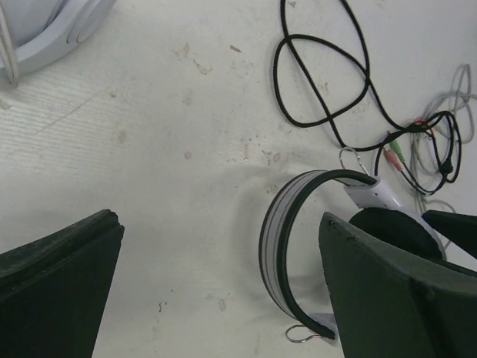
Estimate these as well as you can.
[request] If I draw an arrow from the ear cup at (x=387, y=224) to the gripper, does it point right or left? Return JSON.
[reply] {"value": "left"}
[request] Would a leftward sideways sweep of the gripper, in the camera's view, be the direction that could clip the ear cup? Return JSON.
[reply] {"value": "no"}
